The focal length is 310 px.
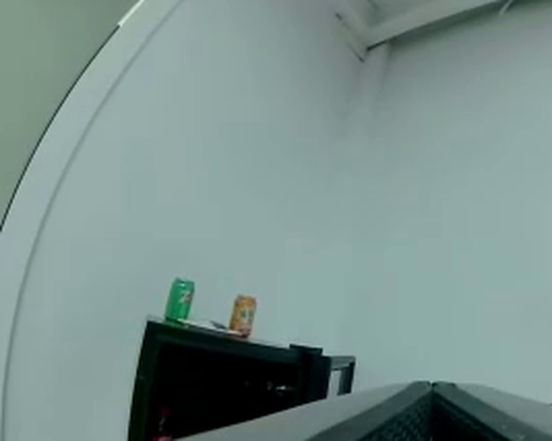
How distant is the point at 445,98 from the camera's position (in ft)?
3.885

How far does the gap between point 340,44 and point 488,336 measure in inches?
63.46

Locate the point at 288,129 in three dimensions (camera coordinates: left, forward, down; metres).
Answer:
(-0.039, 1.365, -0.386)

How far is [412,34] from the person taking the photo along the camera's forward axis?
1587 millimetres

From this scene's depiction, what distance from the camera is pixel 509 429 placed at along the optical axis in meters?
0.053

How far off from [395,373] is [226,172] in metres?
0.896

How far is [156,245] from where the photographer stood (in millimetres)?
1023

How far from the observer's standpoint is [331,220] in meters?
1.353

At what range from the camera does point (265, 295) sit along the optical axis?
4.026 ft

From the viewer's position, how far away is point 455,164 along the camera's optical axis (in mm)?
1012

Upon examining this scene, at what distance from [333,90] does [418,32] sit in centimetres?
66.1

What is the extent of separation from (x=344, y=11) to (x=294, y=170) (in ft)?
3.303

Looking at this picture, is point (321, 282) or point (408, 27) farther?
point (408, 27)

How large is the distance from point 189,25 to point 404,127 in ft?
3.114

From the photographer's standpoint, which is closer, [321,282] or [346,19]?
[321,282]

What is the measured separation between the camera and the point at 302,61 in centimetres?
143.7

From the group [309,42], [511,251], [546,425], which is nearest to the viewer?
[546,425]

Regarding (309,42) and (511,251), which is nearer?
(511,251)

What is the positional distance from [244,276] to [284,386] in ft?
1.662

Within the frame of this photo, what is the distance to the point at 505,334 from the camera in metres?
0.664

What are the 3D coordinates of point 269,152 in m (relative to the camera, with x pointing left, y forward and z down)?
(0.031, 1.299, -0.269)

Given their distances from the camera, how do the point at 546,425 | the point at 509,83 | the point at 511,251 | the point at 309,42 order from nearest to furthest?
the point at 546,425
the point at 511,251
the point at 509,83
the point at 309,42

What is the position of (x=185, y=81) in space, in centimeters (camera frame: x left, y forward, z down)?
(33.2, 111.1, -46.1)
